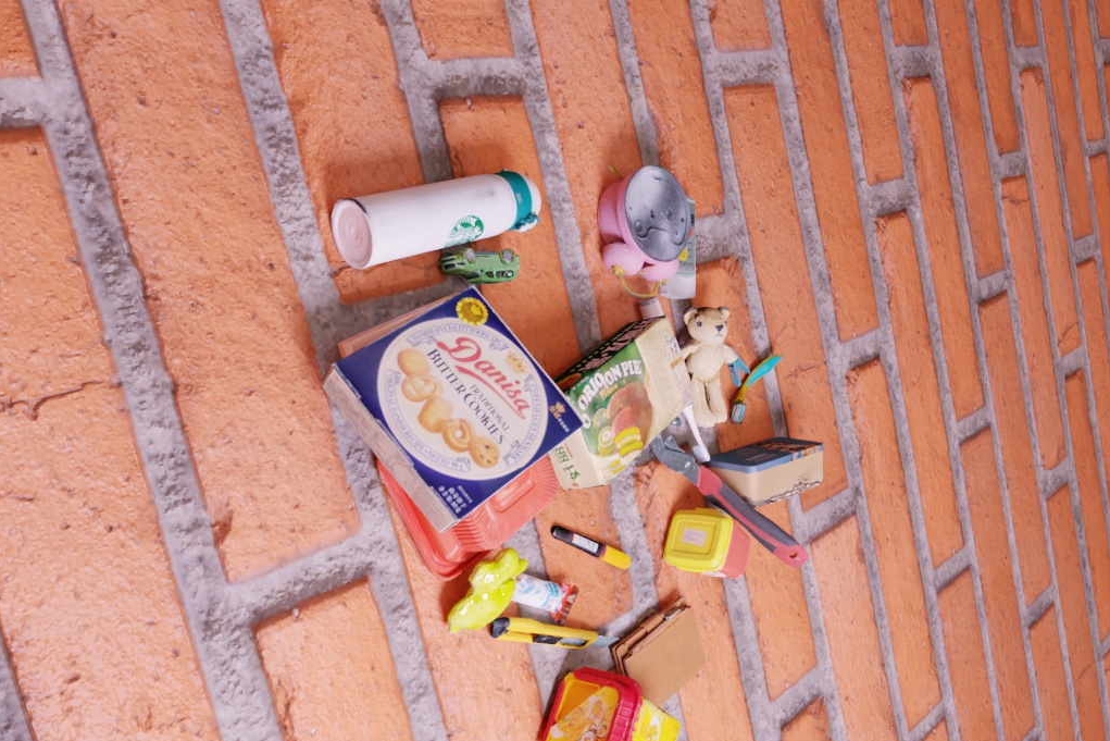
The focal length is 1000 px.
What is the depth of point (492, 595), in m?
1.01
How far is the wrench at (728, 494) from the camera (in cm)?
125.9
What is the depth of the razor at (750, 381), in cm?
138.5
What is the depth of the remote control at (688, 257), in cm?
128.8
